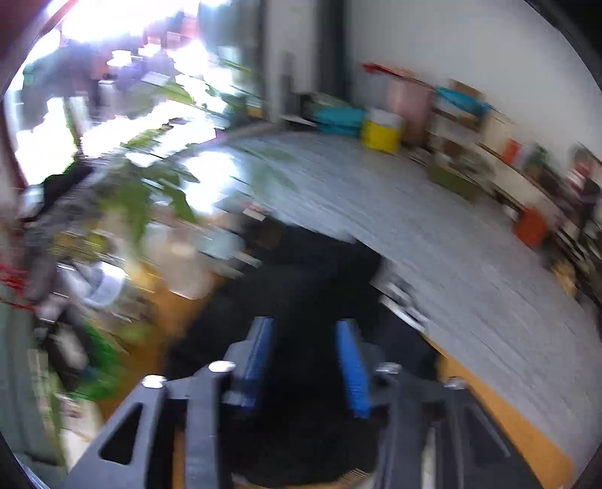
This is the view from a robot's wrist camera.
pixel (450, 102) further from lens than pixel (240, 351)
Answer yes or no. -> yes
Range to pixel (472, 172)? -> approximately 1.32 m
Depth reading at pixel (356, 166)? -> approximately 1.63 m
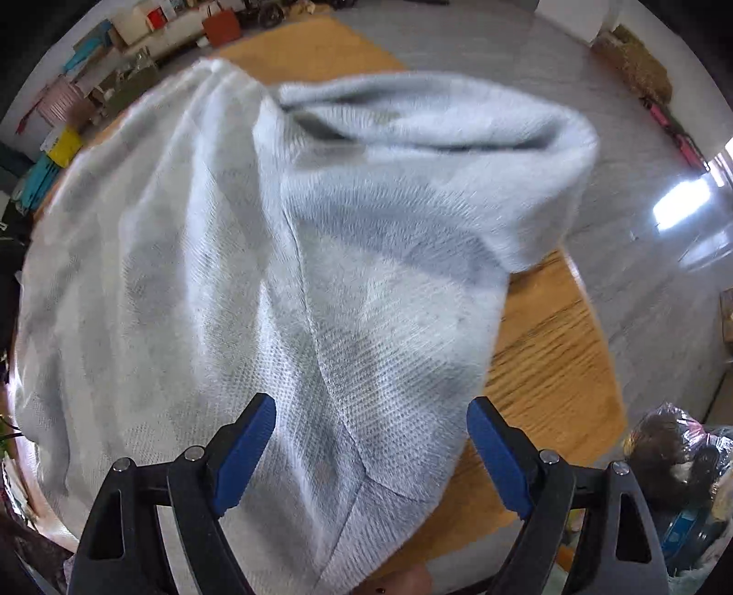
Range to pixel (436, 307)? -> approximately 0.15 m
Depth reading at pixel (226, 466)? -> approximately 0.07 m
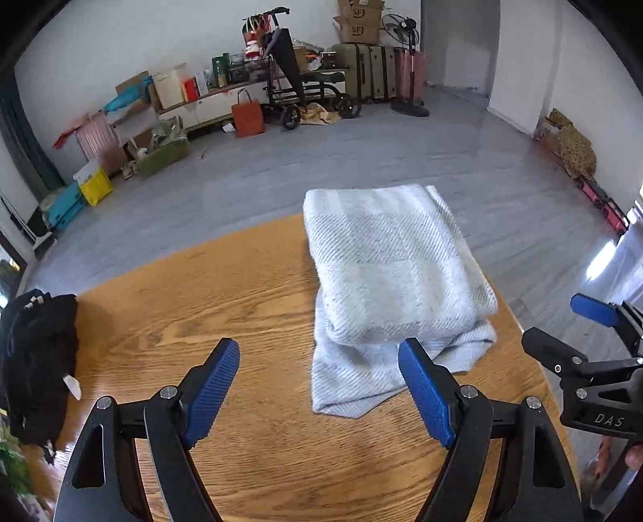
Range to pixel (349, 443)? -> approximately 0.21 m
Depth reading at pixel (382, 90)? -> approximately 2.00 m
